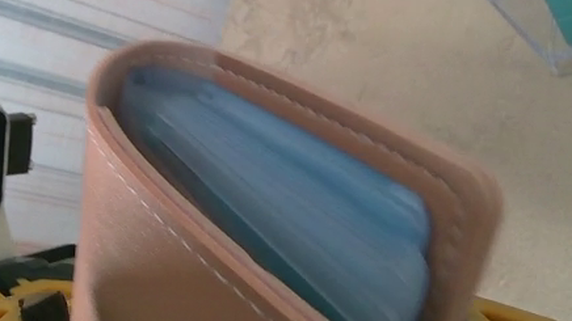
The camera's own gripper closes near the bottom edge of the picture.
| hand-cam up/down offset from the tool axis to the wallet | Up: 24 millimeters. |
| sideways offset of the wallet from fingertips | Right: 6 millimeters. |
